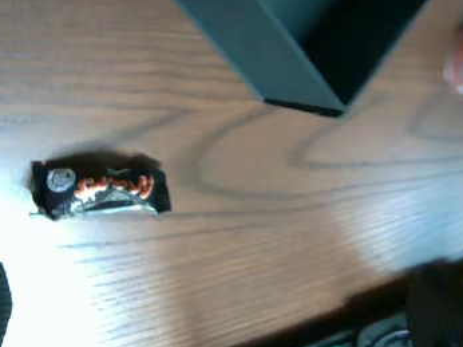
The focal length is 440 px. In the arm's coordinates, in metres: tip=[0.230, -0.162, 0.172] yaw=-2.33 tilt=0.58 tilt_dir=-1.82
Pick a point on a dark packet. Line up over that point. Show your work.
Dark packet: at (78, 189)
Spot straight below the gripper: (46, 138)
Error right in the picture ≈ 0.011 m
Error up in the picture ≈ -0.026 m
Picture right, in the arm's axes = (cos(yaw), sin(yaw)) = (cos(-2.33), sin(-2.33)) = (-0.688, -0.725)
Picture up, in the arm's axes = (-sin(yaw), cos(yaw)) = (0.725, -0.688)
Move = error right · picture right + error up · picture up = 0.011 · (-0.688, -0.725) + (-0.026) · (0.725, -0.688) = (-0.026, 0.010) m
New position = tip + move = (0.230, -0.162) + (-0.026, 0.010) = (0.204, -0.152) m
Distance to move = √((-0.026)² + 0.010²) = 0.028 m
Lined up already (within 0.02 m)? 0.028 ≥ 0.02, so no
